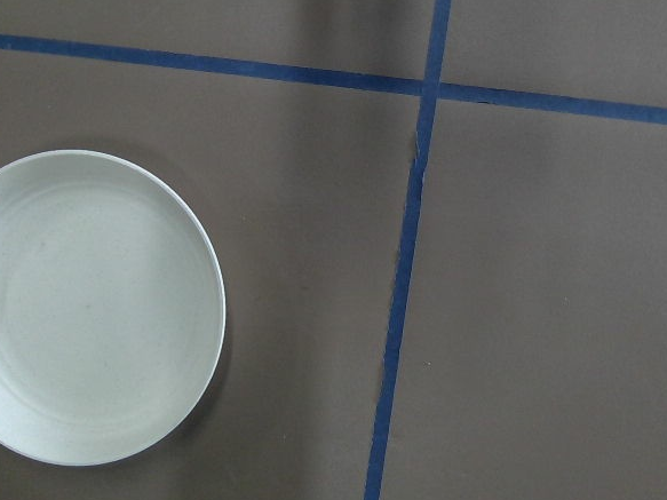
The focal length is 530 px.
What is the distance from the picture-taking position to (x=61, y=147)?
1.208 ft

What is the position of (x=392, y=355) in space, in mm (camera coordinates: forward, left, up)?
(350, -39, -70)

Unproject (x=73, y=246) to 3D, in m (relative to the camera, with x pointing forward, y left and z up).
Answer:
(0.362, 0.178, 0.002)

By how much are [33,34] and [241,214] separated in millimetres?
192

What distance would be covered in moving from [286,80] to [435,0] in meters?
0.109

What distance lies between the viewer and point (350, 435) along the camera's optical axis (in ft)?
1.163

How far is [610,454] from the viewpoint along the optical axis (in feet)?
1.118

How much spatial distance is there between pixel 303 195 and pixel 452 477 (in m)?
0.211

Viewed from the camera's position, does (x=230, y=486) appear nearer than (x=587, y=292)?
No

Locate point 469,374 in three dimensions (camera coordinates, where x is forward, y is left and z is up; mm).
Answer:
(347, -89, -82)

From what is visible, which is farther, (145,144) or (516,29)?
(145,144)

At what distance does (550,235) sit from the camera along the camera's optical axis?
1.114 feet

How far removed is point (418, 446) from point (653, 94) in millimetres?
271

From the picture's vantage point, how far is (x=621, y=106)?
1.093 feet

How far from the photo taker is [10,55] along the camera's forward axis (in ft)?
1.203

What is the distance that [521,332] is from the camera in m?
0.343

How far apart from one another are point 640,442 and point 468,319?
134mm

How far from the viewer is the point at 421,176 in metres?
0.345

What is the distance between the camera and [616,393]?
0.339 metres

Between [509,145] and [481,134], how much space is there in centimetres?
2.0
